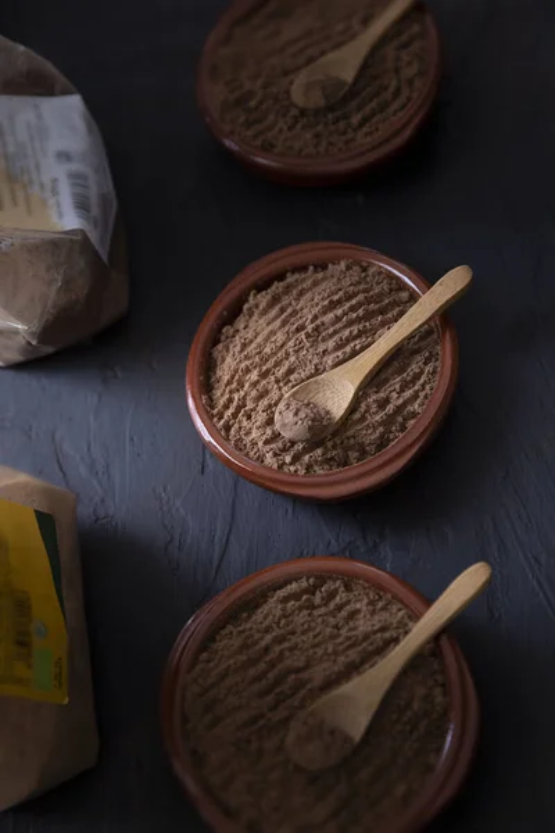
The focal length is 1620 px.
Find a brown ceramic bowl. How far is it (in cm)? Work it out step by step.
Position in the image: (350, 474)
Endpoints: (233, 279), (394, 474)
Apparent size = √((394 - 233)² + (474 - 279)²) = 253 px
Real size ≈ 10.9 cm
Distance from the camera = focal length × real size / apparent size = 1620 × 10.9 / 253 = 69.8 cm
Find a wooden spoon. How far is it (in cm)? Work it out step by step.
Position in the image: (375, 683)
Endpoints: (297, 761), (489, 567)
Apparent size = √((489 - 297)² + (761 - 567)²) = 273 px
Real size ≈ 10.8 cm
Distance from the camera = focal length × real size / apparent size = 1620 × 10.8 / 273 = 64.1 cm
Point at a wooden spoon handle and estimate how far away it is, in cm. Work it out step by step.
Position in the image: (408, 325)
Endpoints: (348, 379), (471, 270)
Apparent size = √((471 - 348)² + (379 - 270)²) = 164 px
Real size ≈ 7.1 cm
Distance from the camera = focal length × real size / apparent size = 1620 × 7.1 / 164 = 70.1 cm
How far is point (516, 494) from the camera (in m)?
0.711
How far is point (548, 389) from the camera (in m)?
0.732
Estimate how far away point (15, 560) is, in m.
0.653
